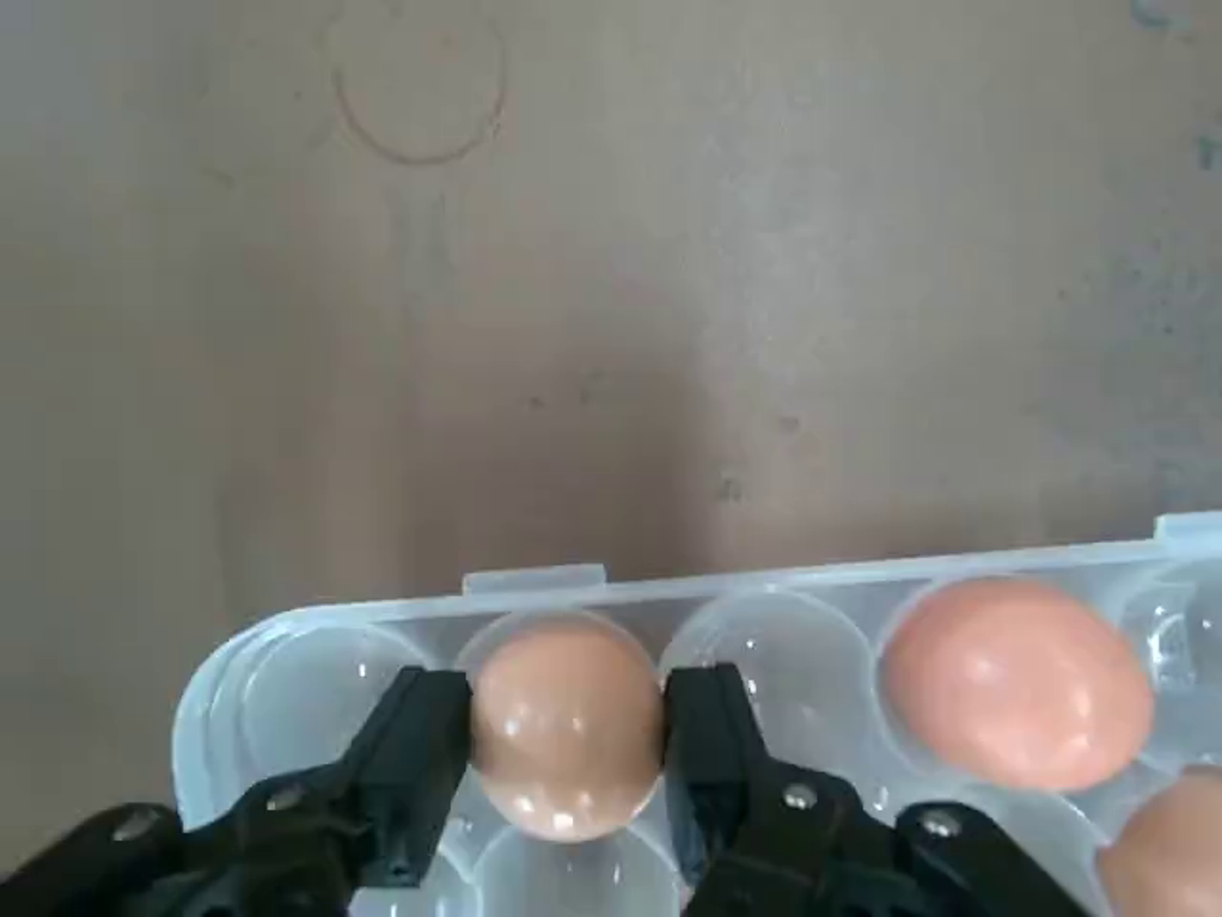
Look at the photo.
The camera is 7.3 inches above the tabletop.
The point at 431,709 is 2.7 inches above the tabletop.
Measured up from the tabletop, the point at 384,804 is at 3.5 inches.
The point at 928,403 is 0.0 inches above the tabletop.
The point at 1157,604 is 0.8 inches above the tabletop.
